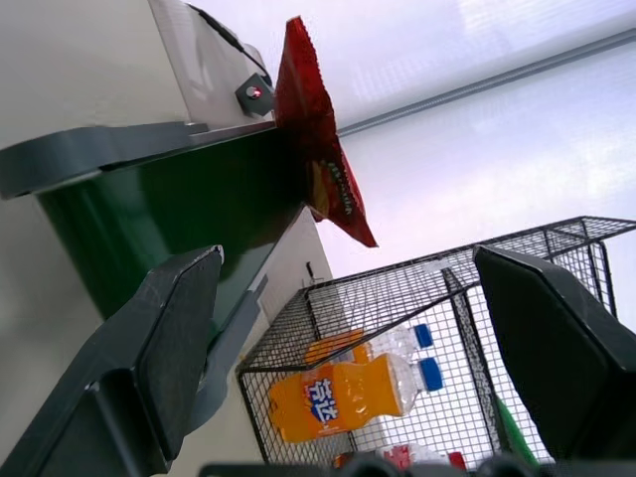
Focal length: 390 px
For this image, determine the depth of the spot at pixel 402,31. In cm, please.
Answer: approx. 81.0 cm
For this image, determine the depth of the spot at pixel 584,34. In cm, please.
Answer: approx. 80.8 cm
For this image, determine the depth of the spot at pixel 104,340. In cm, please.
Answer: approx. 6.3 cm
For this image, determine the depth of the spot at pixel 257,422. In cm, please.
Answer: approx. 33.4 cm
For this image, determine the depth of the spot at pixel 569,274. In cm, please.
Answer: approx. 7.6 cm
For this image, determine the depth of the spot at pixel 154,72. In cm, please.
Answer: approx. 32.5 cm
